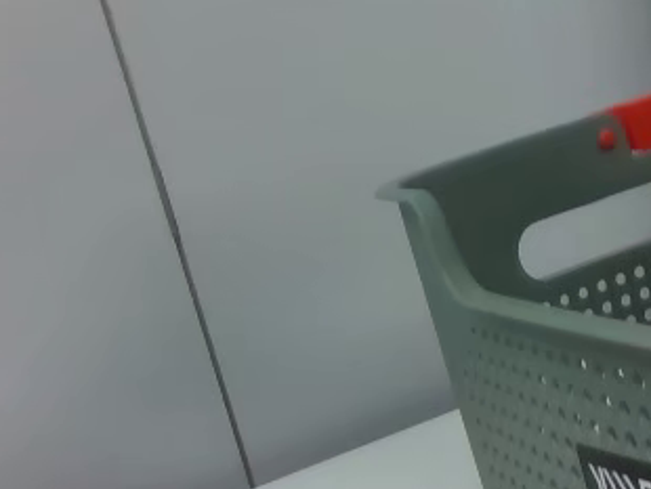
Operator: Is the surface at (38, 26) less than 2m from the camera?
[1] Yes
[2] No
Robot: 1
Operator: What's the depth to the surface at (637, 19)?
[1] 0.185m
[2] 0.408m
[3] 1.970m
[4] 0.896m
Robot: 4
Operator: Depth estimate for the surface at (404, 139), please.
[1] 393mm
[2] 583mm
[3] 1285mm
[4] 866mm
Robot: 4
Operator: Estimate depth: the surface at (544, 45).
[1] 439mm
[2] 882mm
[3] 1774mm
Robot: 2
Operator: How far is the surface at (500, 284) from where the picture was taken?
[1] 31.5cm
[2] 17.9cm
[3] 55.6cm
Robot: 3
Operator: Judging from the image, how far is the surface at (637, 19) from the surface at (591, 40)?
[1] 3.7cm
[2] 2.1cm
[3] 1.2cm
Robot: 1
